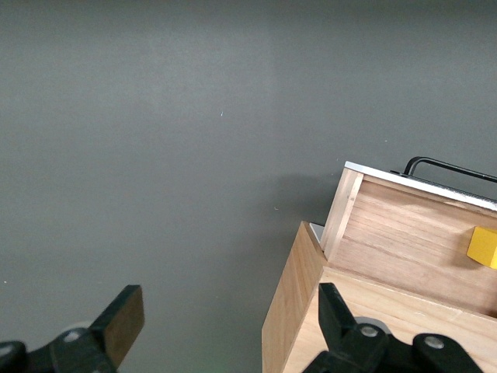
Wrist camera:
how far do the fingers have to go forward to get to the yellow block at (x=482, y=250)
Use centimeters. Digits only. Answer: 26.4
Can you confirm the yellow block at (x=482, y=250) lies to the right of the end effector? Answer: yes
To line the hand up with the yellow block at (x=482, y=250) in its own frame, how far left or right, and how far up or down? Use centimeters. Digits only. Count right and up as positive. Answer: (34.5, -4.9)
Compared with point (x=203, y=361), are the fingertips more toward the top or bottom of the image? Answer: top
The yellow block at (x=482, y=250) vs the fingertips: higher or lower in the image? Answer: higher
